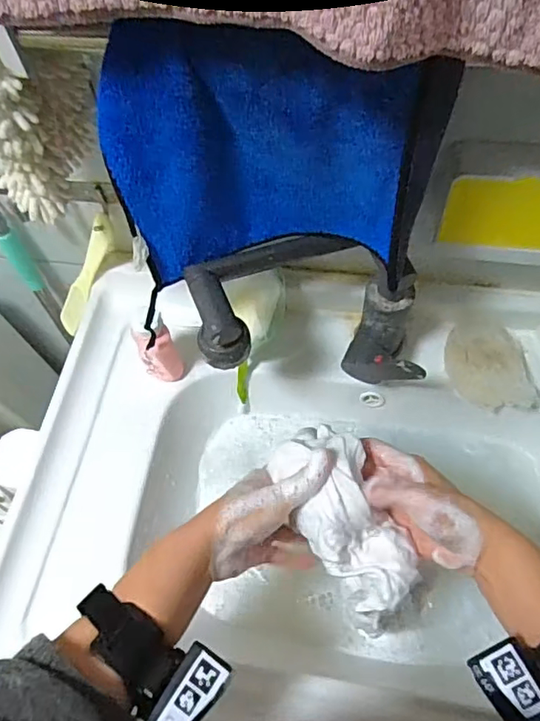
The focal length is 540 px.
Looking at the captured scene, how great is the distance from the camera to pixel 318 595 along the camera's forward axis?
0.576 meters

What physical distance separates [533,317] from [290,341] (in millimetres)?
283

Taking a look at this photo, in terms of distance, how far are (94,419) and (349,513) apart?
328 mm

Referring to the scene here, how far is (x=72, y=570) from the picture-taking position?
1.806ft

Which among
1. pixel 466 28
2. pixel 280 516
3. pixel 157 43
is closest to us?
pixel 466 28

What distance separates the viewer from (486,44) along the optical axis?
268mm

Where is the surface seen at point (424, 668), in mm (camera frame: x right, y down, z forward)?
(148, 294, 519)

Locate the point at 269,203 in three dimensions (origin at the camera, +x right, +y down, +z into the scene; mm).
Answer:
(0, -127, 437)

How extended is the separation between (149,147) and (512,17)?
0.755 feet

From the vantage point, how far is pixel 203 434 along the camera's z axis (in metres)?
0.657

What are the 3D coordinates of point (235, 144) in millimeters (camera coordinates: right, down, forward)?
(-25, -154, 386)

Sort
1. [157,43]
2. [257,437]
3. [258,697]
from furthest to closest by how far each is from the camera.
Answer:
[257,437]
[258,697]
[157,43]

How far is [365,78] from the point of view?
1.067ft

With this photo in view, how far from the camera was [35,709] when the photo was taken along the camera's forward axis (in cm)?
28.7

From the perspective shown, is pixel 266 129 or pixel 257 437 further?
pixel 257 437

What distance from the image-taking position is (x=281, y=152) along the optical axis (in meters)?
0.389

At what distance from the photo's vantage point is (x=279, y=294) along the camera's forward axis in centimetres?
58.9

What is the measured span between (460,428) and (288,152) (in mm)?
423

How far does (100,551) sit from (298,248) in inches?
14.91

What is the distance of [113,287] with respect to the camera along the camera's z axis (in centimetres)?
65.9

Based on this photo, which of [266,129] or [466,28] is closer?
[466,28]

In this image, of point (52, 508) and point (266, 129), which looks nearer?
point (266, 129)

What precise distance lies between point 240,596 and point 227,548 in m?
0.211
